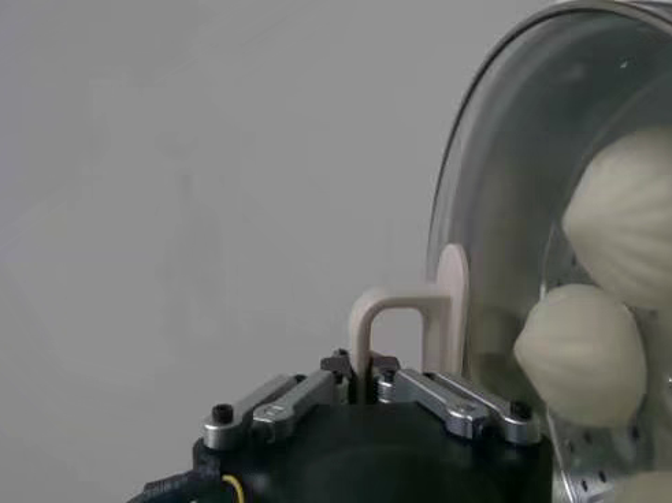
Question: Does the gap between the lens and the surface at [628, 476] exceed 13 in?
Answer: No.

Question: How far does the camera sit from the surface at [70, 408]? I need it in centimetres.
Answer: ~49.4 cm.

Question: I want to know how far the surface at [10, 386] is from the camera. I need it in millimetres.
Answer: ~493 mm.

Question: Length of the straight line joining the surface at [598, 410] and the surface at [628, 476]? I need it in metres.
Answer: ~0.050 m.

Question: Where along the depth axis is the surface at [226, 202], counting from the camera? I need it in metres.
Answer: ~0.482 m.

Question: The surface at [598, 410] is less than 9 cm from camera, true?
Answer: No.

